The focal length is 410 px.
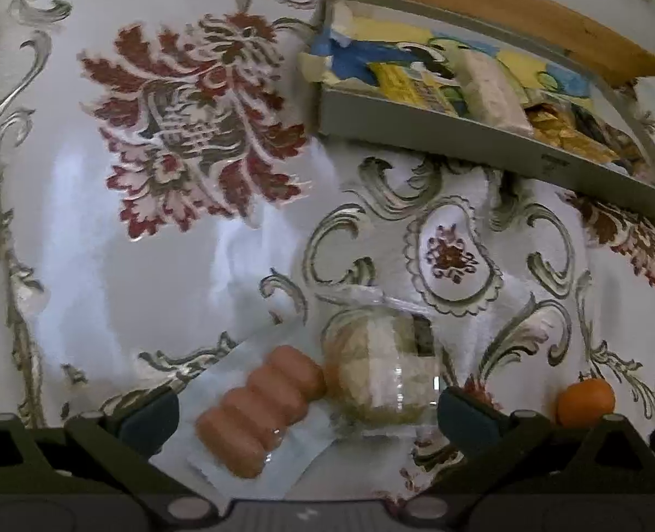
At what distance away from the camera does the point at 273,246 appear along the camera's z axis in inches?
9.19

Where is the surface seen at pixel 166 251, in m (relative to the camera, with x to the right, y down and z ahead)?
(-0.079, -0.008, 0.189)

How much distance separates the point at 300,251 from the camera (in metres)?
0.245

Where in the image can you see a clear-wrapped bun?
(379, 370)

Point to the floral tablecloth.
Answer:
(207,263)

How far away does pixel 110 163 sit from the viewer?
0.604 feet

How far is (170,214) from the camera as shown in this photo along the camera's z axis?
19.7cm

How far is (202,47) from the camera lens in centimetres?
24.1

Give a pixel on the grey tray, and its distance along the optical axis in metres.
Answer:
(481, 146), 0.254 metres

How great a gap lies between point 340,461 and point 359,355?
4.9cm

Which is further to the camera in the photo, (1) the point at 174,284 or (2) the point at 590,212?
(2) the point at 590,212

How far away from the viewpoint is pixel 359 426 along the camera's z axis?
0.165m

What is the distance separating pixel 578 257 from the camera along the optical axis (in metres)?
0.238

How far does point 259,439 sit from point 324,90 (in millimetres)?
197

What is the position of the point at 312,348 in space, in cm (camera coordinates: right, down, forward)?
(-0.8, 4.2, 20.2)

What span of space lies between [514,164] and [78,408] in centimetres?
29.7

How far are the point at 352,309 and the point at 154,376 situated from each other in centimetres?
9.5

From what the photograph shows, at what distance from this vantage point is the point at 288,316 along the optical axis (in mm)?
214

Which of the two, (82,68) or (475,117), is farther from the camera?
(475,117)

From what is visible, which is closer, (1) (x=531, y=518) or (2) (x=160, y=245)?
(1) (x=531, y=518)

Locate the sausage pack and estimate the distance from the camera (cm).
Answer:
[259, 424], 16.3 cm
